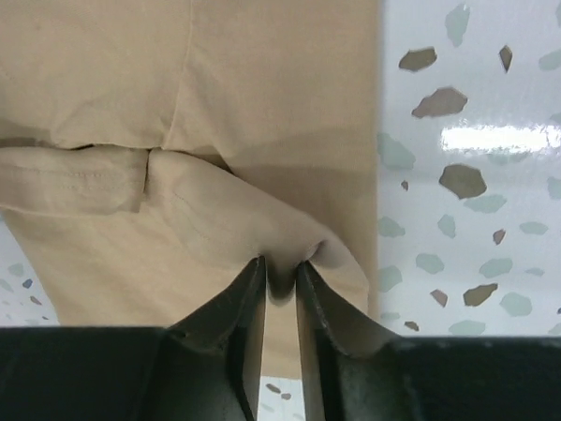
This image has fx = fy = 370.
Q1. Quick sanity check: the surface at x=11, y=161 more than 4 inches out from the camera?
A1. Yep.

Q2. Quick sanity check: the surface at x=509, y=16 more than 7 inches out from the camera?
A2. Nope.

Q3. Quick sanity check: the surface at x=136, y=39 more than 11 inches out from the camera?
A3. Nope.

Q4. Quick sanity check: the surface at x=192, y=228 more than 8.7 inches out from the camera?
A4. Nope.

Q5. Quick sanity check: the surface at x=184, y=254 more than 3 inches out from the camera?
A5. Yep.

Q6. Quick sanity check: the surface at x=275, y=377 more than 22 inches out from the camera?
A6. Nope.

